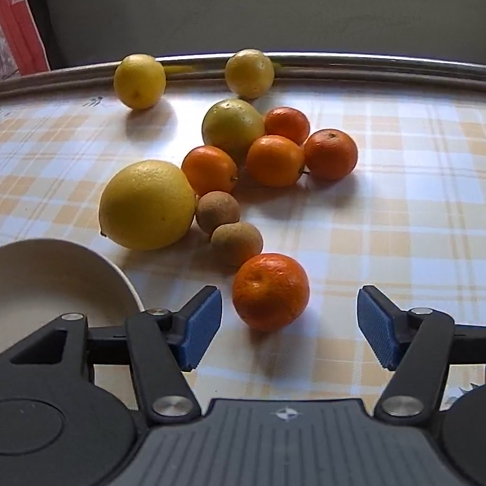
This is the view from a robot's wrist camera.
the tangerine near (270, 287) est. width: 3.8 cm
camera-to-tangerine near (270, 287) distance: 17.9 cm
